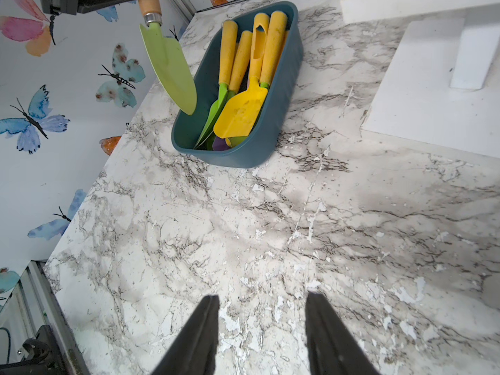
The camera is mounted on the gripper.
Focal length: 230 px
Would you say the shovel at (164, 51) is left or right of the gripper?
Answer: left
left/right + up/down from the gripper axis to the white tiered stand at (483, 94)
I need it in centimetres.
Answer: right by 21 centimetres, up by 5 centimetres
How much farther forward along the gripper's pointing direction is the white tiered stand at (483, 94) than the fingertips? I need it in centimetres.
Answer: about 17 centimetres
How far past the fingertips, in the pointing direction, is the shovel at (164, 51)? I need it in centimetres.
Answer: about 22 centimetres
